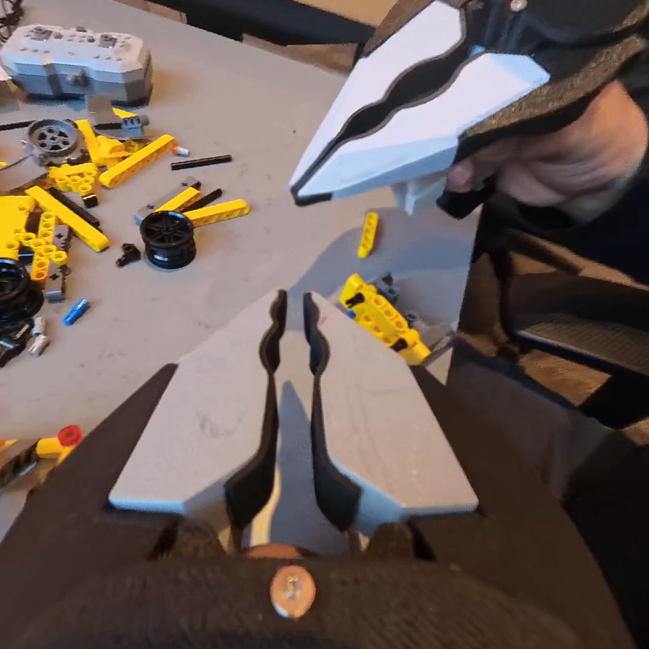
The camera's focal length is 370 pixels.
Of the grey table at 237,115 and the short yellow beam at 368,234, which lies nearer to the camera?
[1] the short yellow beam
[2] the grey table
1
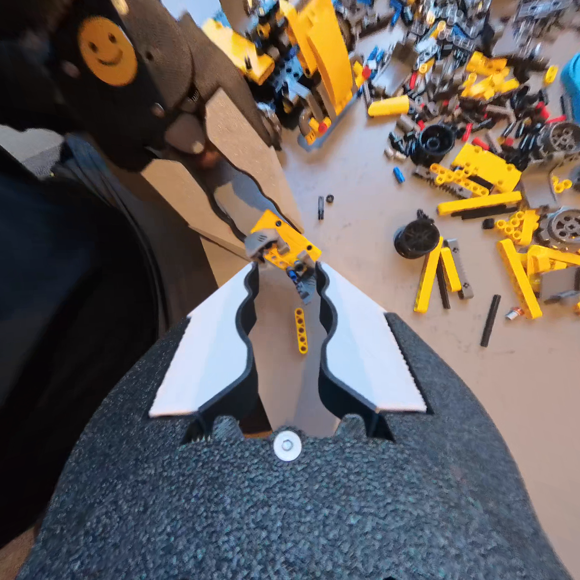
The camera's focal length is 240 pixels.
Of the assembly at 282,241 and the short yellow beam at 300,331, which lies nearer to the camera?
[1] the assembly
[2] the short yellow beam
1
